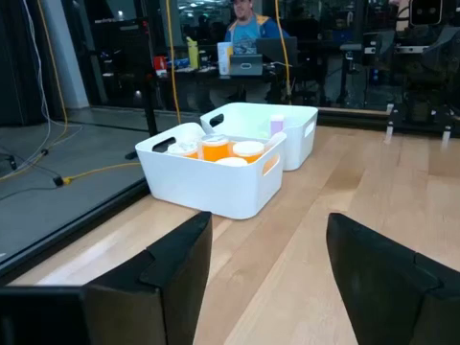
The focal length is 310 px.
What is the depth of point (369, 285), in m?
0.08
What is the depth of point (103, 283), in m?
0.06
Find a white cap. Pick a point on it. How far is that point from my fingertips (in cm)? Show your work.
Where the fingertips would meet: pixel (272, 229), depth ~ 11.0 cm
White cap: pixel (245, 149), depth ~ 46.7 cm
Ahead = object depth - fingertip depth = 46.7 - 11.0 = 35.7 cm
Right of the fingertips ~ -0.7 cm
Down from the fingertips ~ -5.8 cm
Distance = sqrt(ahead**2 + right**2 + down**2) = sqrt(35.7**2 + (-0.7)**2 + (-5.8)**2) = 36.2 cm
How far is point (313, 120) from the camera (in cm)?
56.9
